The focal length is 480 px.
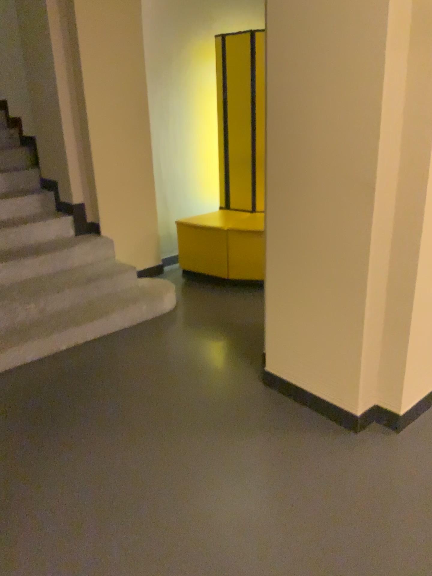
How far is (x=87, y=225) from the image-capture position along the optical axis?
3.88 meters

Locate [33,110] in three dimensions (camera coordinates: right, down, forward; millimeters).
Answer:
(-1454, -1375, 3865)

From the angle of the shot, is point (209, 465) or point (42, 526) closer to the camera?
point (42, 526)

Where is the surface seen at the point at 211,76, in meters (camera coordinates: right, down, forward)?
(-0.03, -1.76, 4.14)

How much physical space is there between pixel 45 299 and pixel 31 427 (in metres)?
1.11

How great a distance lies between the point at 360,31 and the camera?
167 centimetres

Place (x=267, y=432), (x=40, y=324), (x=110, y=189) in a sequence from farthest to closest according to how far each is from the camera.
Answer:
1. (x=110, y=189)
2. (x=40, y=324)
3. (x=267, y=432)

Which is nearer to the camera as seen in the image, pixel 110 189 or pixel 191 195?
pixel 110 189

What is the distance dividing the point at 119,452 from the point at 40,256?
1891mm

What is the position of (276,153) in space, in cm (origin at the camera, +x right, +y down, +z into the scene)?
(27, -56, 208)

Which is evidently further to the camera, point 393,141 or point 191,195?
point 191,195

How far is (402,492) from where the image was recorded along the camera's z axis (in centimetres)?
181

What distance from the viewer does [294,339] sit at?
7.51 ft

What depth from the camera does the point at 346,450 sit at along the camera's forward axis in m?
2.04

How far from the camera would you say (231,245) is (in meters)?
3.83

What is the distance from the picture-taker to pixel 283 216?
2148 mm

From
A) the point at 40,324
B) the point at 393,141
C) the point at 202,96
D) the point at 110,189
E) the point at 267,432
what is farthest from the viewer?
the point at 202,96

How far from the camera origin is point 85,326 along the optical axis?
10.1 ft

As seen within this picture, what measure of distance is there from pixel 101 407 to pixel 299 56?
183 centimetres

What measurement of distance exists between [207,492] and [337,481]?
51cm

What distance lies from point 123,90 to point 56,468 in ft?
9.17

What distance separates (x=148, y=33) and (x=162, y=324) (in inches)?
92.2

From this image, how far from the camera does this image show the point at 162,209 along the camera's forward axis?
14.1ft
